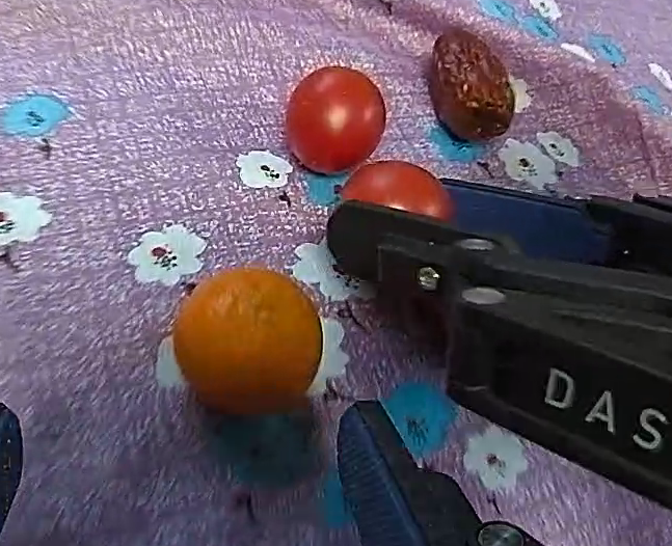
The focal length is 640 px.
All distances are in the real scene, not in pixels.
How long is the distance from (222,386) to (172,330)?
1.07 inches

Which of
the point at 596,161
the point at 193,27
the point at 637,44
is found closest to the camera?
the point at 193,27

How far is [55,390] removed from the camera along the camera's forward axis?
136 mm

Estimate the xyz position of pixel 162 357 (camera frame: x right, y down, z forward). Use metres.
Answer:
(-0.041, 0.020, 0.149)

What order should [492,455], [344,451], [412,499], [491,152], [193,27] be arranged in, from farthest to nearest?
[491,152], [193,27], [492,455], [344,451], [412,499]

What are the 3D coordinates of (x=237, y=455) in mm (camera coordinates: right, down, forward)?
(-22, 42, 143)

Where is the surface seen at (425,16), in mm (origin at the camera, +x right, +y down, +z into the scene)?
(38, -98, 236)

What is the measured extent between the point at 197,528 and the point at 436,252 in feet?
0.259

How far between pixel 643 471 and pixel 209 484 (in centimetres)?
9.5

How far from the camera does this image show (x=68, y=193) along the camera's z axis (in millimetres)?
162

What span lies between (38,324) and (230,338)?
0.049m

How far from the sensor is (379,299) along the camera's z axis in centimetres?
17.9

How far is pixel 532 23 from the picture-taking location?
0.291 m

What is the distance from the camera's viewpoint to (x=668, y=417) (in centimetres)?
7.4

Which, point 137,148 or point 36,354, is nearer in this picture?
point 36,354

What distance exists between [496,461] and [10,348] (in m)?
0.128

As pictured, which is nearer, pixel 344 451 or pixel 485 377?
pixel 485 377

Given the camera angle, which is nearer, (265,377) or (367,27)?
(265,377)

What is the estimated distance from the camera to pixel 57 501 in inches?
4.87

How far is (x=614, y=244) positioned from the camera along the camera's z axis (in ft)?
0.509

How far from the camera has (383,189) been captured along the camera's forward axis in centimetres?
16.9

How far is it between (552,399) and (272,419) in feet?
0.265

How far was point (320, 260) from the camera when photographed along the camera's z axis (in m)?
0.178
